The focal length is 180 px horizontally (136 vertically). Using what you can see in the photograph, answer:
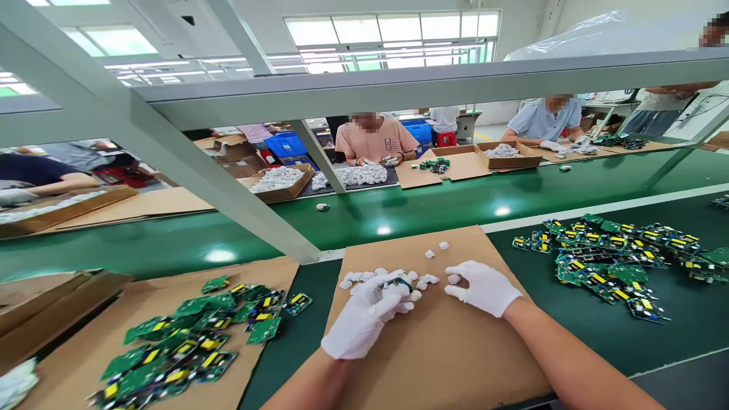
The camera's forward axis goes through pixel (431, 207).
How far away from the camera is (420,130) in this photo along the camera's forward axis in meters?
2.834

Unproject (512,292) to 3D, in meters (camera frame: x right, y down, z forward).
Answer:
(0.133, 0.187, 0.292)

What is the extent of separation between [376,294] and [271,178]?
1022mm

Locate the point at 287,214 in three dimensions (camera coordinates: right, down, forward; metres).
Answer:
(-0.582, 0.040, 0.709)

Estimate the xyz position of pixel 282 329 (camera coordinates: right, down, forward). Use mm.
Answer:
(-282, 305, 333)

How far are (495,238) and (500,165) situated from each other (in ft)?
1.839

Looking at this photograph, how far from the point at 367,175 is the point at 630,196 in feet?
7.610

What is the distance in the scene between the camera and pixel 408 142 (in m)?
1.240

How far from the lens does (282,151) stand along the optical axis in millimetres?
3031

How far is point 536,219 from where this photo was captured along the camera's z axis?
1.772 feet

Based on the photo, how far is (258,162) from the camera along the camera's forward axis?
11.434 feet

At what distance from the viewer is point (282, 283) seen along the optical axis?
0.412 m

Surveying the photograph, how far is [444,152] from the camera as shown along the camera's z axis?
55.89 inches

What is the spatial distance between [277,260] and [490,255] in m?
0.558

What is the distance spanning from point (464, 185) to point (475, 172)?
0.112 m

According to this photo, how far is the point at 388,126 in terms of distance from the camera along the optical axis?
3.651ft

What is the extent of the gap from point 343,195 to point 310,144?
0.283 metres

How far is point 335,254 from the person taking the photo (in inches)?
18.85
